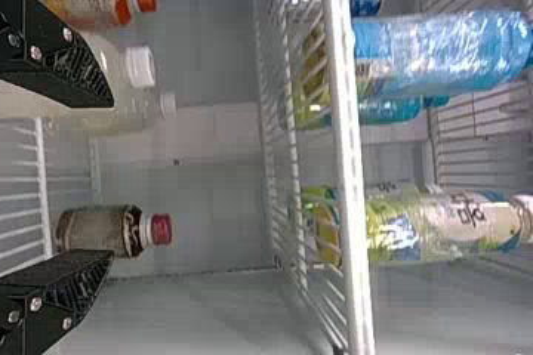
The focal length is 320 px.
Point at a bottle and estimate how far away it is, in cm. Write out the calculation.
Pixel: (116, 228)
Edge pixels: (57, 231), (172, 231)
Apparent size = 172 - 57 = 115 px
Real size ~ 12.9 cm
Distance = focal length * real size / apparent size = 320 * 12.9 / 115 = 35.9 cm
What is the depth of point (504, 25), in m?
0.24
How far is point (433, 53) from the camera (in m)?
0.24
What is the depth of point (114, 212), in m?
0.37
